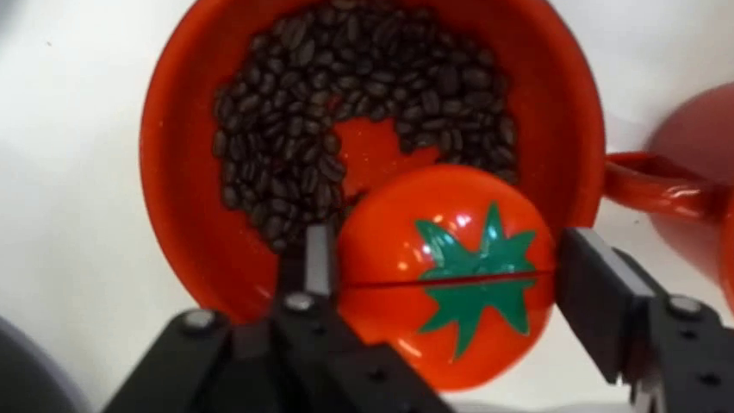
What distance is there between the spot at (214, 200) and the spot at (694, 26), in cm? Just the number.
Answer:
20.5
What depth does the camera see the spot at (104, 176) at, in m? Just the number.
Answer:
0.287
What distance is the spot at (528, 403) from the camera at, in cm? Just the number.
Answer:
30.8
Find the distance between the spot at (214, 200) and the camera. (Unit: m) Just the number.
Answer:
0.260
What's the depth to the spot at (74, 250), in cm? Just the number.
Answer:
29.8
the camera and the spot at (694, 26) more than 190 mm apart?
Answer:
yes
